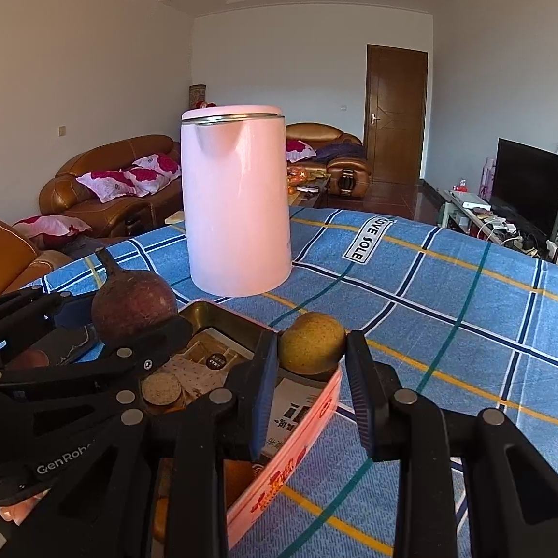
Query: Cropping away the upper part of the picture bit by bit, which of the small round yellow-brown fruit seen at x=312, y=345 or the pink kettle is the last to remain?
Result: The small round yellow-brown fruit
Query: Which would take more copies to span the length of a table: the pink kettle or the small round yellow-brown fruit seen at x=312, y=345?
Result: The small round yellow-brown fruit
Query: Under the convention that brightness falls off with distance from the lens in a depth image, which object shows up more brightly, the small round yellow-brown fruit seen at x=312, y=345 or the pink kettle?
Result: The small round yellow-brown fruit
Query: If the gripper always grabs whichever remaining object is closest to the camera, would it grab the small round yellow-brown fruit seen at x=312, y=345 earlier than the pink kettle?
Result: Yes
